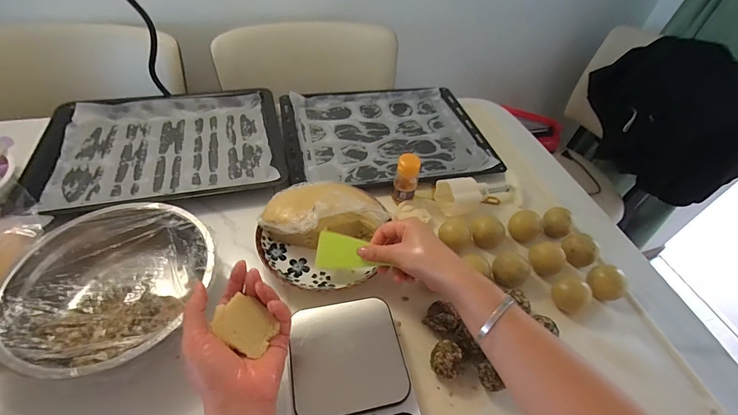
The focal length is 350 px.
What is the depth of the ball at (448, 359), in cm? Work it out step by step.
Endpoints: (446, 339), (446, 379)
Real size ≈ 4.6 cm
Apparent size = 379 - 339 = 40 px
Depth = focal length × real size / apparent size = 350 × 4.6 / 40 = 40.2 cm
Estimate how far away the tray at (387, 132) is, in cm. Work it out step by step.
Endpoints: (288, 166), (500, 157)
Real size ≈ 43.9 cm
Apparent size = √((500 - 288)² + (166 - 157)²) = 212 px
Depth = focal length × real size / apparent size = 350 × 43.9 / 212 = 72.5 cm
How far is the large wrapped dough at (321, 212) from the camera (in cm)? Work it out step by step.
Endpoints: (259, 224), (382, 205)
Real size ≈ 18.6 cm
Apparent size = √((382 - 259)² + (224 - 205)²) = 124 px
Depth = focal length × real size / apparent size = 350 × 18.6 / 124 = 52.5 cm
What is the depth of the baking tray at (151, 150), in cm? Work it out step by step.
Endpoints: (21, 174), (283, 141)
Real size ≈ 47.4 cm
Apparent size = √((283 - 21)² + (174 - 141)²) = 264 px
Depth = focal length × real size / apparent size = 350 × 47.4 / 264 = 62.8 cm
